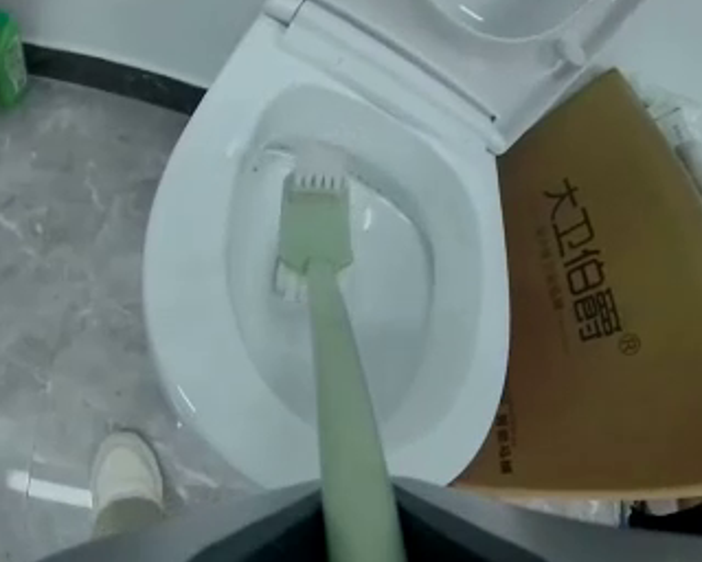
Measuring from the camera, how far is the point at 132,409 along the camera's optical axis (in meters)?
0.48

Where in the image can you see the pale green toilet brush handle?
(356,503)

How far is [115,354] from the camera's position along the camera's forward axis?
491 mm

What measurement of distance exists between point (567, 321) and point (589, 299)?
0.182ft

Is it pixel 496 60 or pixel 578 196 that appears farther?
pixel 578 196

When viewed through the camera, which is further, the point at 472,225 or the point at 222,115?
the point at 472,225

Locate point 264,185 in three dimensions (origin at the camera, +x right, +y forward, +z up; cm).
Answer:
(-11.3, 42.5, 12.7)

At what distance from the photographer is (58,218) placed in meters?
0.52

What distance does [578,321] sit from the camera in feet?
1.68

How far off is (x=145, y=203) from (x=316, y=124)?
0.44 metres

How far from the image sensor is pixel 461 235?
0.39m

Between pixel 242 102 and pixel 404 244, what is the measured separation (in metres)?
0.29

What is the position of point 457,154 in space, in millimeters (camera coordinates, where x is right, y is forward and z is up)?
(138, 418, 168)

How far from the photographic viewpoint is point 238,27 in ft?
1.88

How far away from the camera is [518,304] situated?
63.6 centimetres

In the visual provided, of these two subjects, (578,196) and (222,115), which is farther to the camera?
(578,196)

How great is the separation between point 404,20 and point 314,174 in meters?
0.30

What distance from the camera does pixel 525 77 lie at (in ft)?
1.28
